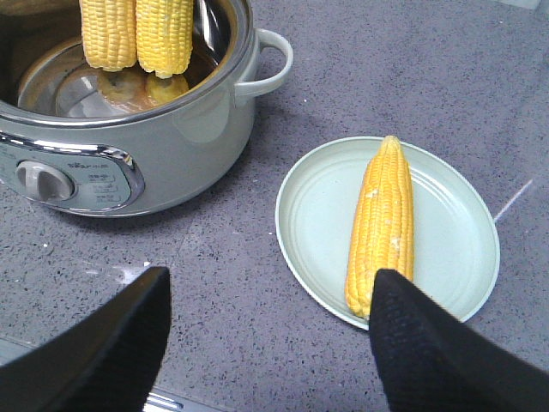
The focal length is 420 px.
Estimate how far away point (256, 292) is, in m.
0.364
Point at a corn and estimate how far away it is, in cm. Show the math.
Pixel: (382, 239)
Endpoints: (354, 223), (412, 231)
Size in pixels = √((412 − 354)² + (231 − 223)²) = 59 px
Real size ≈ 4.8 cm
Depth = focal length × real size ÷ size in pixels = 420 × 4.8 ÷ 59 = 34.2 cm
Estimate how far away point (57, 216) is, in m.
0.389
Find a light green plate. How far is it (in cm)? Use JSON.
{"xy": [456, 268], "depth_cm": 37.4}
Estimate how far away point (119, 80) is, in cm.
41.9
